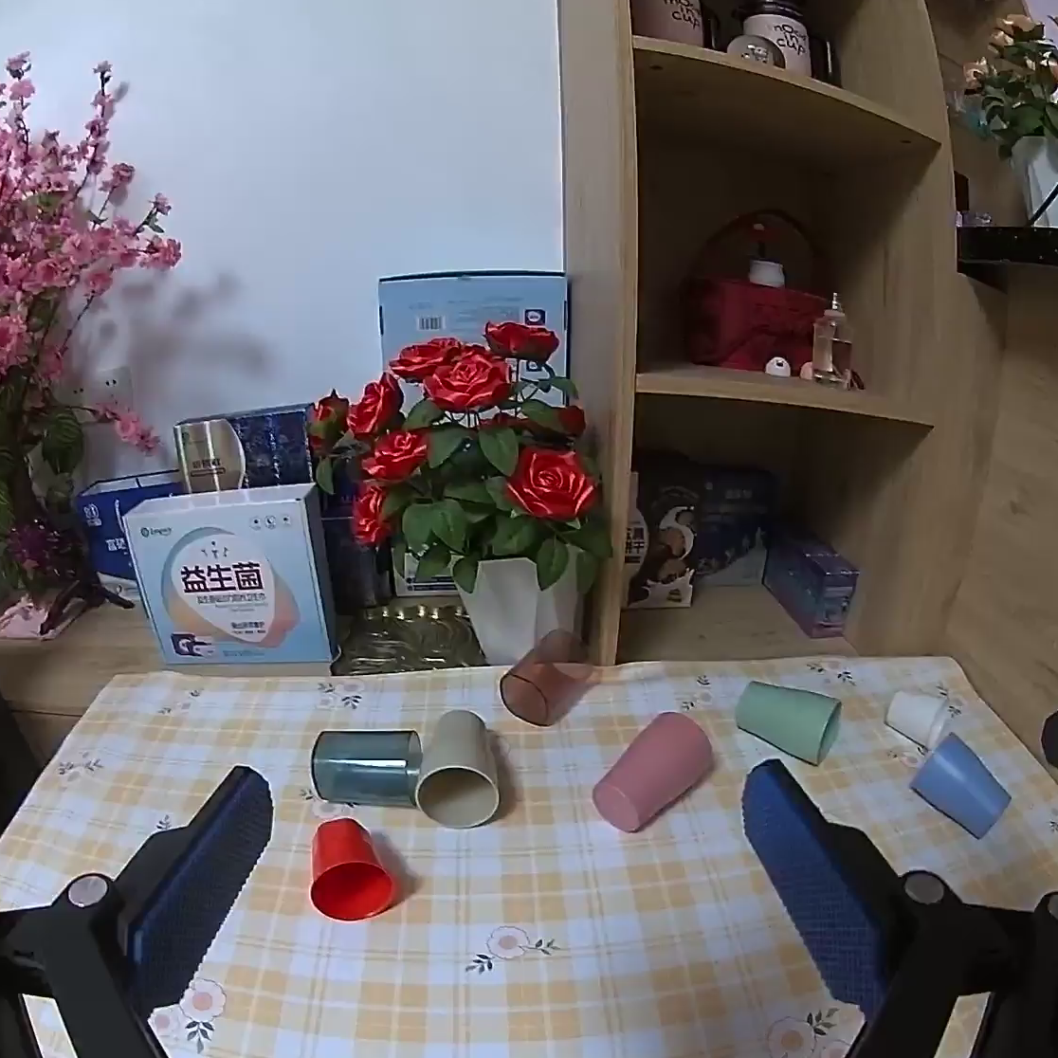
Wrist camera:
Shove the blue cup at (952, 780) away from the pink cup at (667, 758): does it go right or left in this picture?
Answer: right
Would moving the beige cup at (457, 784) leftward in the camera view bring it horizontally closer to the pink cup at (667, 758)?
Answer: no
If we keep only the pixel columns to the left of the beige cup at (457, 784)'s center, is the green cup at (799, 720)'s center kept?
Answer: no
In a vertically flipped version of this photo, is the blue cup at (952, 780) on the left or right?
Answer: right
